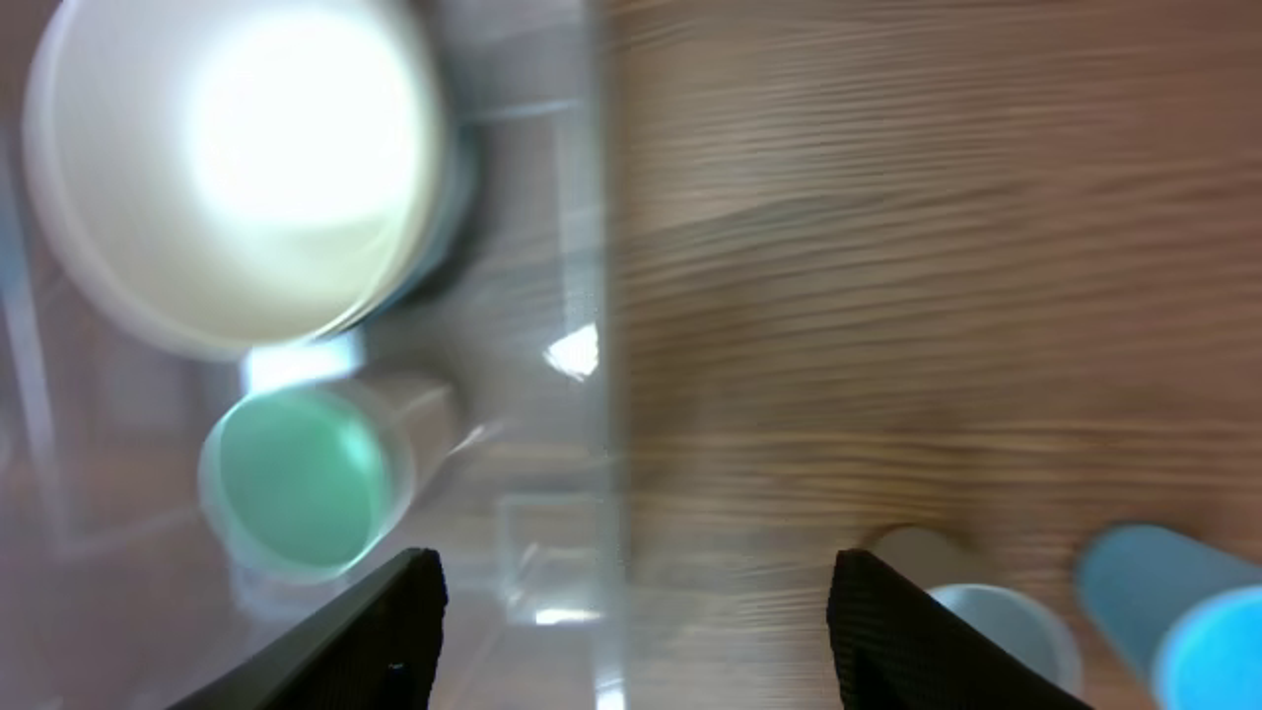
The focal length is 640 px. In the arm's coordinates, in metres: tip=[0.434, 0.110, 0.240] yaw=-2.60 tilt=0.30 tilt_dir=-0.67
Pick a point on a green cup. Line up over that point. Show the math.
Green cup: at (322, 452)
Going straight down, the gripper lands at: (678, 352)
Error right in the picture ≈ -0.142 m
Error up in the picture ≈ -0.030 m
Picture right, in the arm's axes = (cos(yaw), sin(yaw)) = (cos(-2.60), sin(-2.60)) = (-0.857, -0.516)
Picture up, in the arm's axes = (-sin(yaw), cos(yaw)) = (0.516, -0.857)
Move = error right × picture right + error up × picture up = -0.142 × (-0.857, -0.516) + (-0.030) × (0.516, -0.857) = (0.106, 0.099) m
Goal = tip + move = (0.434, 0.110) + (0.106, 0.099) = (0.540, 0.209) m
Distance to move = √(0.106² + 0.099²) = 0.145 m
Lined up before the move (within 0.02 m)? 0.145 ≥ 0.02, so no
